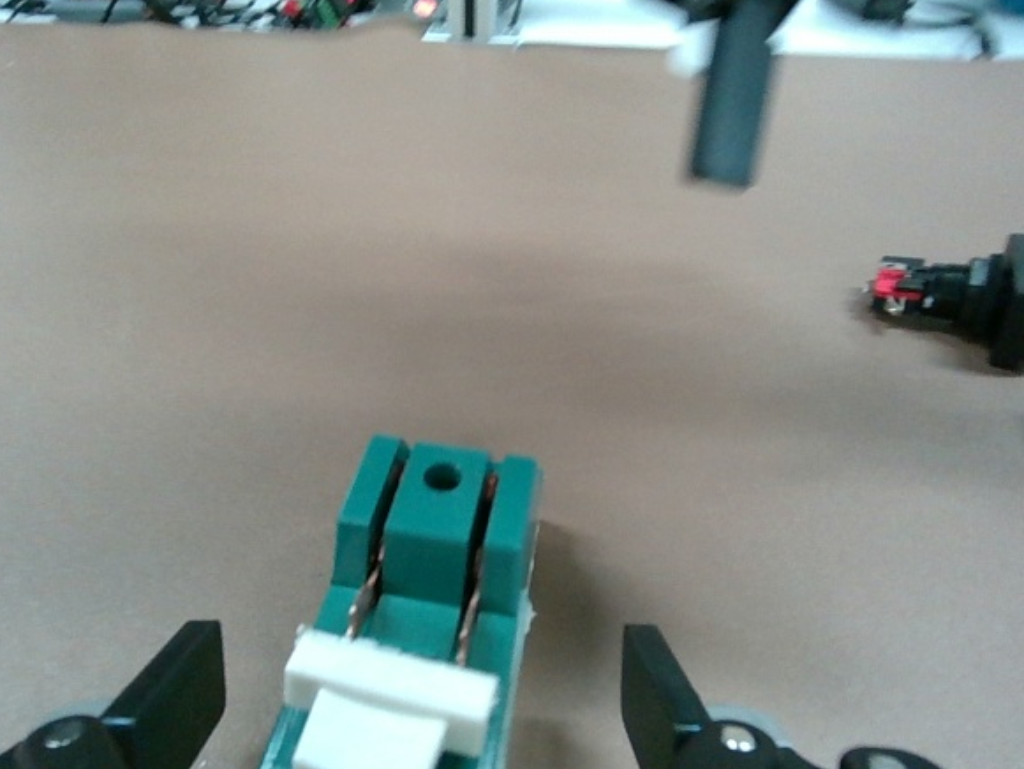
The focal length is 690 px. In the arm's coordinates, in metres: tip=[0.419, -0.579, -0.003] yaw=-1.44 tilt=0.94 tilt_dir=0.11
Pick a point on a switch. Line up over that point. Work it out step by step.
Switch: at (423, 591)
Spot straight below the gripper: (422, 662)
Offset right in the picture ≈ 0.001 m
Offset up in the picture ≈ 0.002 m
Picture right, in the arm's axes = (cos(yaw), sin(yaw)) = (cos(-1.44), sin(-1.44)) = (0.130, -0.991)
Picture up, in the arm's axes = (-sin(yaw), cos(yaw)) = (0.991, 0.130)
Move = offset right * picture right + offset up * picture up = 0.001 * (0.130, -0.991) + 0.002 * (0.991, 0.130) = (0.002, -0.001) m
New position = tip + move = (0.419, -0.579) + (0.002, -0.001) = (0.421, -0.580) m
Length of the move = sqrt(0.002^2 + (-0.001)^2) = 0.002 m
Lined up already (within 0.02 m)? 0.002 < 0.02, so yes
